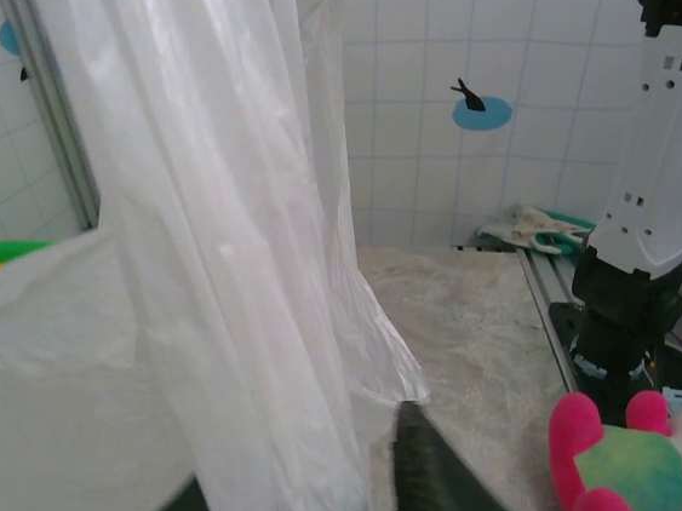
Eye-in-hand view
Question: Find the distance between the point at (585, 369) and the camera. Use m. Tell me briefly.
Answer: In camera coordinates, the point at (585, 369) has a depth of 0.498 meters.

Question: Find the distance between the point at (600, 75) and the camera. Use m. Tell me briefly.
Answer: In camera coordinates, the point at (600, 75) has a depth of 0.661 meters.

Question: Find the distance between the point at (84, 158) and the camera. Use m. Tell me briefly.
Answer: In camera coordinates, the point at (84, 158) has a depth of 0.795 meters.

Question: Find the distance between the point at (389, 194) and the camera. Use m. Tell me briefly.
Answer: In camera coordinates, the point at (389, 194) has a depth of 0.784 meters.

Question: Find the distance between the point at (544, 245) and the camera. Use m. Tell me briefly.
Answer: In camera coordinates, the point at (544, 245) has a depth of 0.714 meters.

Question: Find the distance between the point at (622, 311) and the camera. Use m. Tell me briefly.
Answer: In camera coordinates, the point at (622, 311) has a depth of 0.435 meters.

